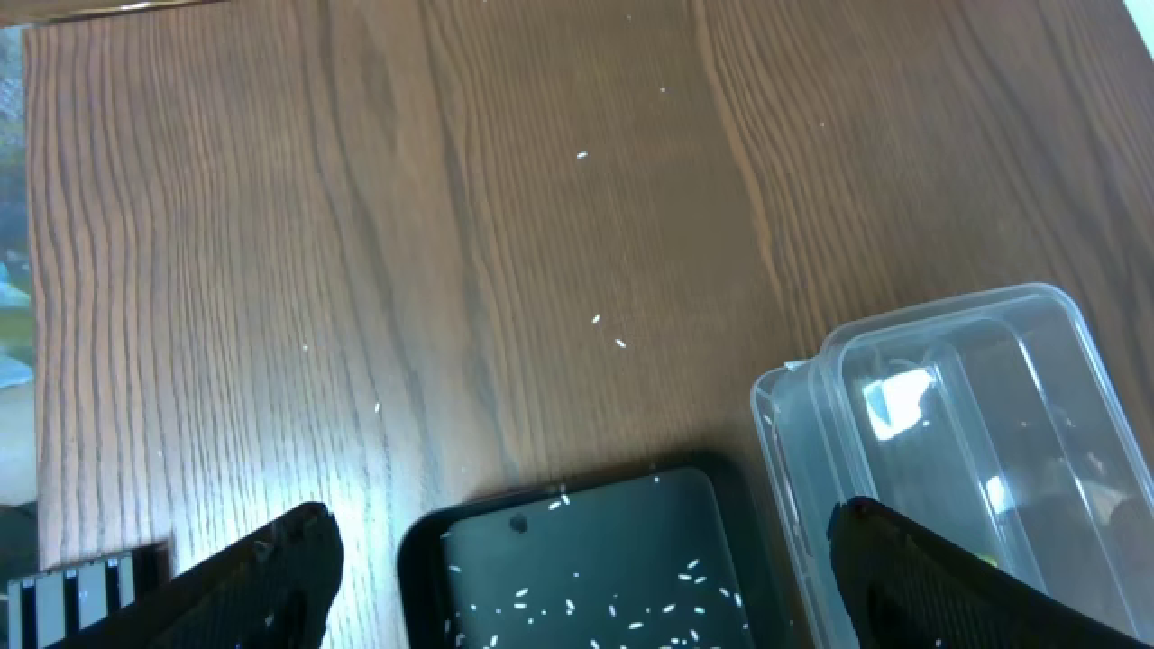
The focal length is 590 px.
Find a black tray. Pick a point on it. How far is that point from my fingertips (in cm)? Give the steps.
Where the fingertips would meet: at (575, 533), depth ~ 9.5 cm
Black tray: at (590, 547), depth ~ 33.1 cm
Forward = object depth - fingertip depth = 33.1 - 9.5 = 23.6 cm
Right of the fingertips ~ 0.6 cm
Down from the fingertips ~ 9.1 cm
Straight-line distance = sqrt(forward**2 + right**2 + down**2) = sqrt(23.6**2 + 0.6**2 + 9.1**2) = 25.3 cm
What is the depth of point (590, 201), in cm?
37.8
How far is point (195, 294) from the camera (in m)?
0.347
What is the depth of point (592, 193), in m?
0.380
